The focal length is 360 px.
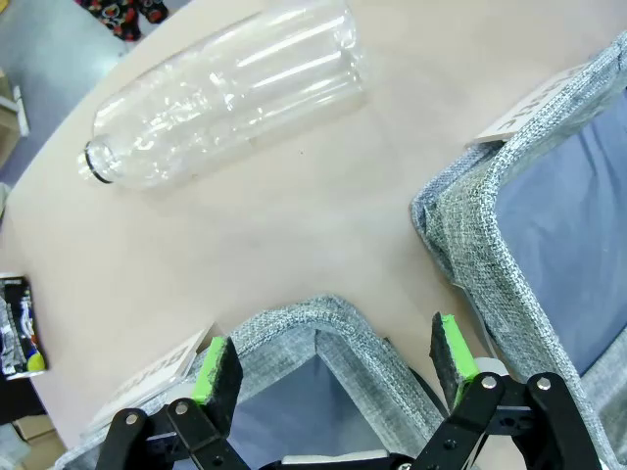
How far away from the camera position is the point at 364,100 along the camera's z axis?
0.258 m

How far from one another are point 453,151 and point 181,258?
22.7 cm

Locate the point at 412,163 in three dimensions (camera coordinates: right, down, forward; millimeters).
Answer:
(73, -57, 248)

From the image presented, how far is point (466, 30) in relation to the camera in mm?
246

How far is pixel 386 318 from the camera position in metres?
0.243

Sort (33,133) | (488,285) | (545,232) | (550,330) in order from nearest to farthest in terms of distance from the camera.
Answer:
(550,330) → (488,285) → (545,232) → (33,133)

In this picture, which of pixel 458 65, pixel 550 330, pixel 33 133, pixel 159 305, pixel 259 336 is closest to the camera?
pixel 550 330

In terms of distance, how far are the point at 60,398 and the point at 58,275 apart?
0.139 m

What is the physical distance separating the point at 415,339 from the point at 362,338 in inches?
2.82

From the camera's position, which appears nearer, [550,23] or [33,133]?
[550,23]

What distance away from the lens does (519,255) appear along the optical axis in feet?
0.727

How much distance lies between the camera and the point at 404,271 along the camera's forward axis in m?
0.244

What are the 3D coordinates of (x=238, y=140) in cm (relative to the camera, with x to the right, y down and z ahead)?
(-6.0, -8.1, 27.4)

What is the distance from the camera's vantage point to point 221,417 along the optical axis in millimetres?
105

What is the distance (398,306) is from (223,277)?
132mm

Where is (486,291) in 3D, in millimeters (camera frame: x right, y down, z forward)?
(81, 23, 151)

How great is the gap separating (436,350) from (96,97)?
1.281 ft

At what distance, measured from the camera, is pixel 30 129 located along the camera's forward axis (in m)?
1.424

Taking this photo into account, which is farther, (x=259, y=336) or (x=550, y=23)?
(x=550, y=23)

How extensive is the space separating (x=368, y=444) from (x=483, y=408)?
19.4cm

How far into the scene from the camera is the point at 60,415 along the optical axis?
292 millimetres

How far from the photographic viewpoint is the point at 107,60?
52.71 inches

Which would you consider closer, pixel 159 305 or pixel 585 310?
pixel 585 310
